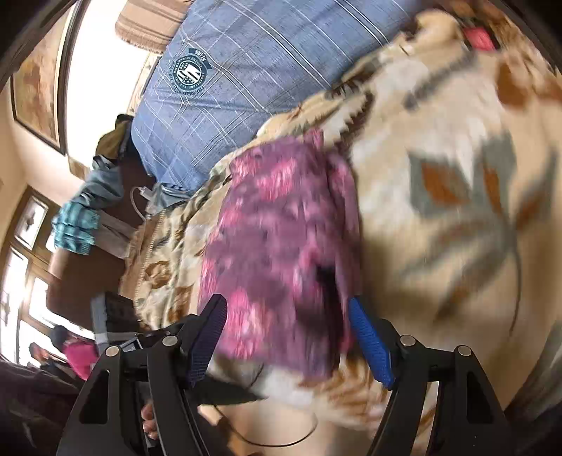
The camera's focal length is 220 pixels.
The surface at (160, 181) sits 73.2 centimeters from the camera.
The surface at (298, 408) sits 17.8 centimeters from the camera.
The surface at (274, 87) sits 38.0 centimeters from the camera.
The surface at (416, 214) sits 14.4 centimeters from the camera.
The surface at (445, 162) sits 12.8 centimeters from the camera.
